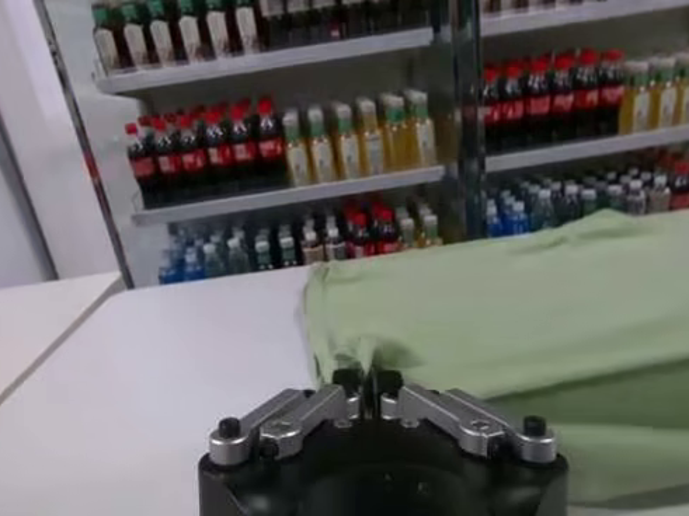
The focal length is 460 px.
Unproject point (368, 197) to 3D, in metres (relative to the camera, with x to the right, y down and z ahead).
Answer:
(0.077, -0.198, 1.511)

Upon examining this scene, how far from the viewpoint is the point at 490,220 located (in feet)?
4.469

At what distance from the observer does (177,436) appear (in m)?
0.294

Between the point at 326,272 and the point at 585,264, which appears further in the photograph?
the point at 326,272

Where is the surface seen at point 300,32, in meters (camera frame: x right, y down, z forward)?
(-0.115, -0.593, 1.223)

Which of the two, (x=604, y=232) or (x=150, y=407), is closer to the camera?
(x=150, y=407)

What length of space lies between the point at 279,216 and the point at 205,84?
1.580 feet

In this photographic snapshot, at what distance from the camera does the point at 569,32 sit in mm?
1516

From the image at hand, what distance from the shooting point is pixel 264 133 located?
1.262m

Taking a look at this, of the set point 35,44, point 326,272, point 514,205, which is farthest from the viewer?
point 35,44

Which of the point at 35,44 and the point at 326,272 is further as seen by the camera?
the point at 35,44

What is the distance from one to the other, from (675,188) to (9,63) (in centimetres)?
237.8

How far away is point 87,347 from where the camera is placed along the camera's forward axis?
0.423 metres

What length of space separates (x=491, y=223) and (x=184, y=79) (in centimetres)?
93.8

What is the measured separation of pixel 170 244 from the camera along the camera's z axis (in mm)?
1454

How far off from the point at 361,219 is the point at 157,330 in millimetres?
968

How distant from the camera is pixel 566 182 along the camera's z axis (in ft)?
4.868

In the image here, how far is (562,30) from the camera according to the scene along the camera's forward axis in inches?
59.35

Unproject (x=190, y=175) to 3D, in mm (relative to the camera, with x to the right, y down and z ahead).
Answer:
(-430, -228, 1284)

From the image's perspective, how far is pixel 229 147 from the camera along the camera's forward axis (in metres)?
1.264

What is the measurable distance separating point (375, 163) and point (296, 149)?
0.221 m

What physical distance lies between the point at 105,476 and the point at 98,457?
0.019 meters

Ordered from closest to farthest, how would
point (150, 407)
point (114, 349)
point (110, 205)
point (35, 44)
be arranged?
point (150, 407)
point (114, 349)
point (110, 205)
point (35, 44)
